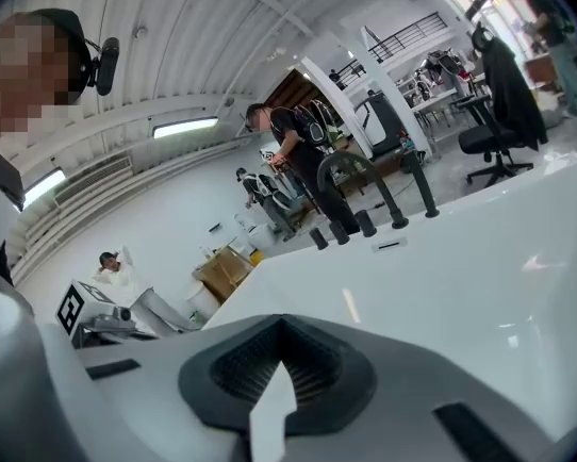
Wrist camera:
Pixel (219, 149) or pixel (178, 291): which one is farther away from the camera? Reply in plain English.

Pixel (219, 149), it's more distant.

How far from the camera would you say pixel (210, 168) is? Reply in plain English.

Roughly 3.33 m.

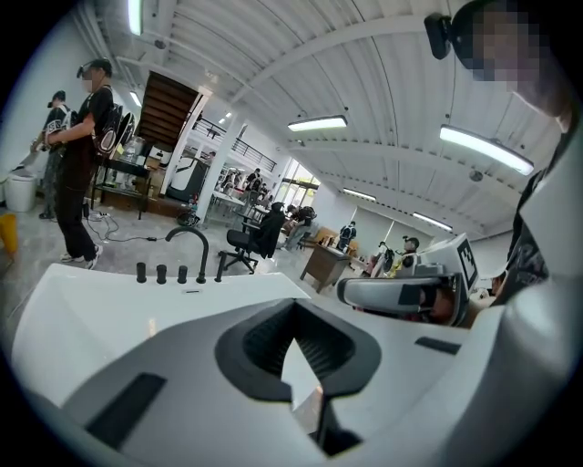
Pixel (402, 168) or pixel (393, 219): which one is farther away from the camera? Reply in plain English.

Pixel (393, 219), it's more distant.

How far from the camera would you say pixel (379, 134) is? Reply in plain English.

Roughly 1.71 m.

